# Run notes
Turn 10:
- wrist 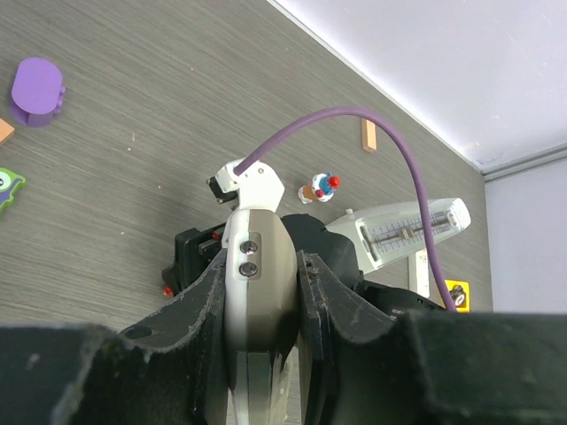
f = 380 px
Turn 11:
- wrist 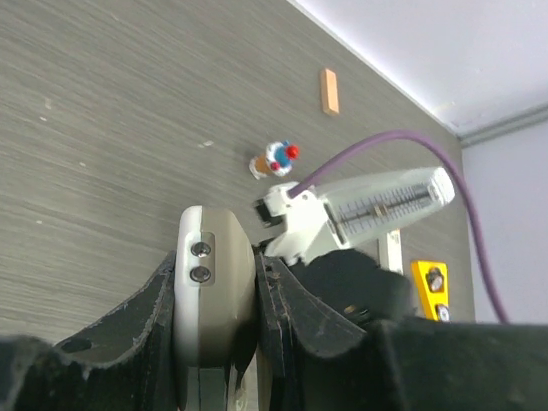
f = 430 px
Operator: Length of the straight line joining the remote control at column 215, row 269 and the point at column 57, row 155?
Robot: 13.9 in
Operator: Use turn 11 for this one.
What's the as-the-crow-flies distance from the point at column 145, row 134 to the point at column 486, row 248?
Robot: 31.4 in
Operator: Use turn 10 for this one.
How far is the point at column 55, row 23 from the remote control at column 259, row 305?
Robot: 19.0 in
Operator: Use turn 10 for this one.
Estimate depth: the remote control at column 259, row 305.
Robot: 4.1 in
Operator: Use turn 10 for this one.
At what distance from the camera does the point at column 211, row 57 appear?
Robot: 22.2 in
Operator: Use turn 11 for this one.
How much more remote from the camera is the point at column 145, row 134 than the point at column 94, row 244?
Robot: 2.7 in
